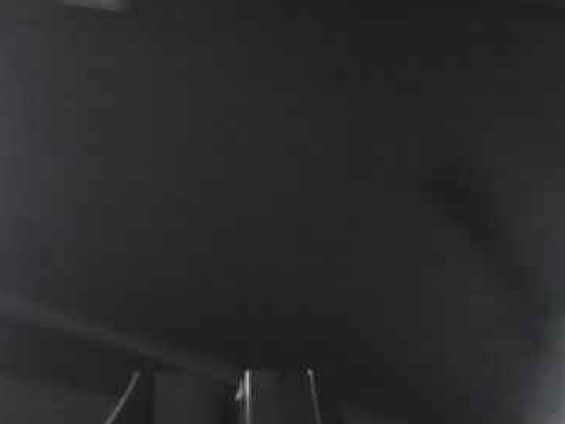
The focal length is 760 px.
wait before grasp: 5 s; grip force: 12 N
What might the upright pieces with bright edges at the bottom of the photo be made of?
Possibly metal or plastic
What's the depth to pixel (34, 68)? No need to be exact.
About 1.3 m
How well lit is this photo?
It is very dark, with only a few faint lighter areas.
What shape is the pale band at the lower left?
It is a long, narrow strip that slants down to the right.
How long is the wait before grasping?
The wait before grasping is 5 s.
